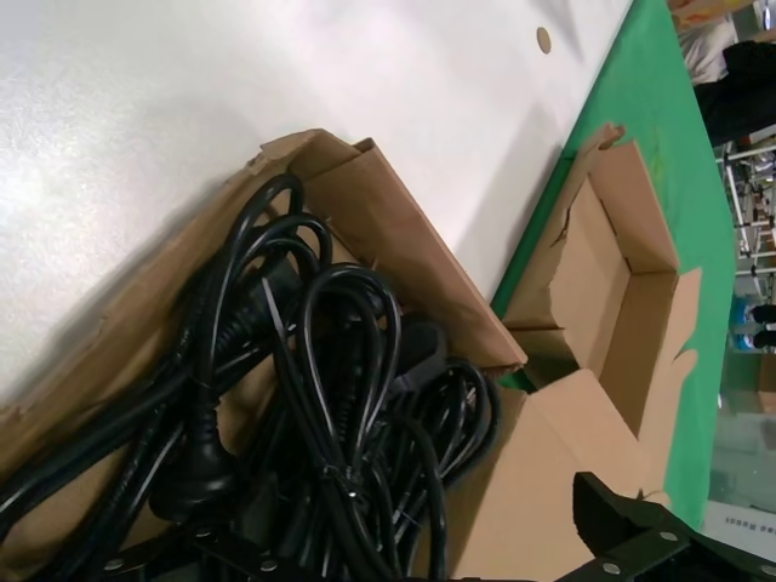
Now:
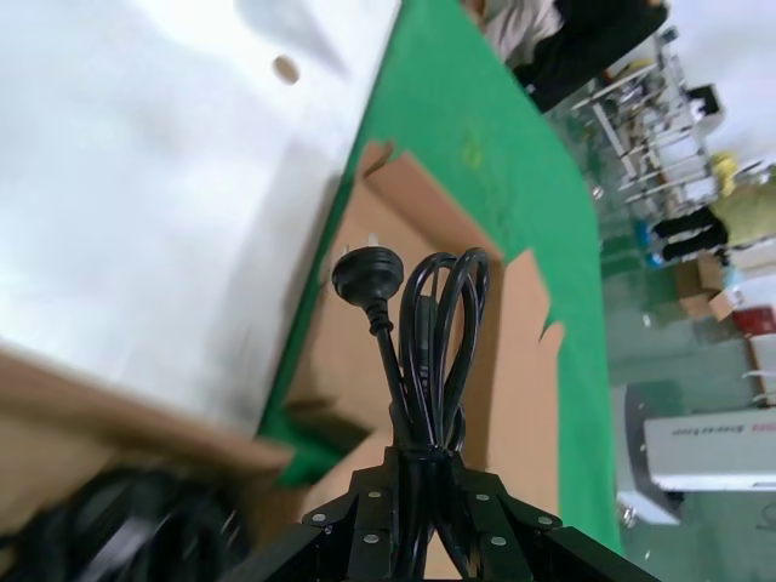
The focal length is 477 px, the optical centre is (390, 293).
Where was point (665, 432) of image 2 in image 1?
[719, 516]
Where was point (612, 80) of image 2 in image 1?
[751, 147]
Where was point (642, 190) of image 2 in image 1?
[752, 267]
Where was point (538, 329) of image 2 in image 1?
[678, 348]
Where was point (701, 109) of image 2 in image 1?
out of view
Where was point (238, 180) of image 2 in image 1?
[498, 123]
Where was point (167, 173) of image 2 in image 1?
[456, 99]
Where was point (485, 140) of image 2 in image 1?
[667, 158]
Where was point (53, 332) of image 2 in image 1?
hidden
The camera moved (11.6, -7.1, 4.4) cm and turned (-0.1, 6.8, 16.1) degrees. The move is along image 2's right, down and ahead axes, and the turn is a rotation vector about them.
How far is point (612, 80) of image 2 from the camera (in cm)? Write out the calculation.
In image 1: (751, 147)
Lens distortion: small
With the camera's turn undone = (751, 147) rotated by (0.1, -6.8, -16.1) degrees = (621, 76)
Disparity in x = 621 - 612 = 9 px, too small to triangulate
Depth: about 432.3 cm
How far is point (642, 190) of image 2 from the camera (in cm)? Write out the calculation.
In image 1: (752, 267)
Lens distortion: small
With the camera's turn undone = (752, 267) rotated by (0.1, -6.8, -16.1) degrees = (651, 184)
Disparity in x = 651 - 642 = 9 px, too small to triangulate
Depth: about 456.3 cm
